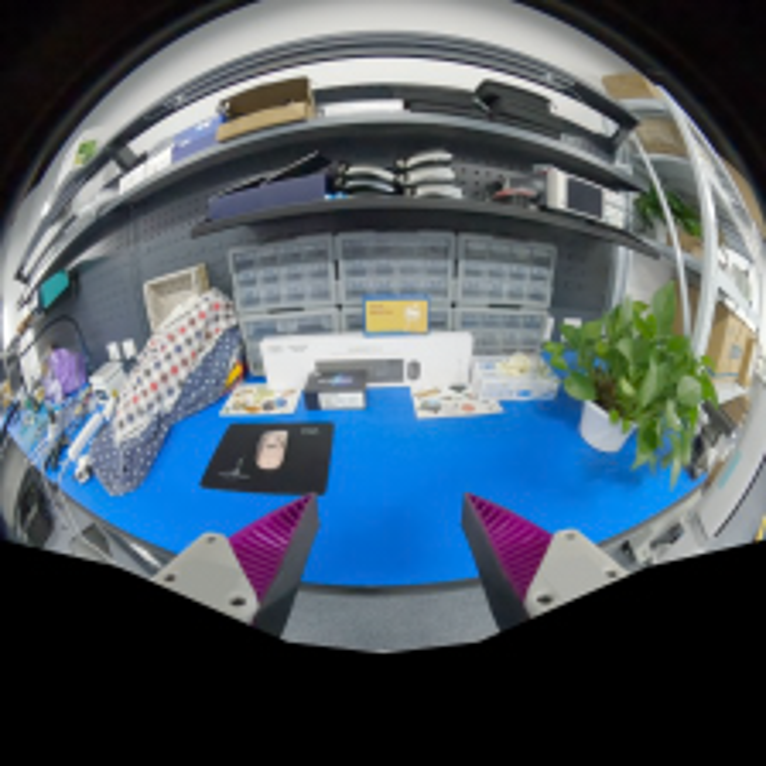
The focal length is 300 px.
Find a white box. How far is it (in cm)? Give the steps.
Position in the image: (436, 357)
Edges: (265, 361), (470, 357)
Size in pixels = √((470 − 265)² + (361 − 357)²) = 205 px
Real size ≈ 53.2 cm
Distance from the camera = focal length × real size ÷ size in pixels = 300 × 53.2 ÷ 205 = 77.9 cm
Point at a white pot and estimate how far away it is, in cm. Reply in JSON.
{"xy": [596, 429], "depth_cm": 51.0}
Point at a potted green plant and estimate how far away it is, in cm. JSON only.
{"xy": [627, 371], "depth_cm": 41.3}
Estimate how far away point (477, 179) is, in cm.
69.1
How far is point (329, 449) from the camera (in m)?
0.580
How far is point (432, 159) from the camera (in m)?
0.517
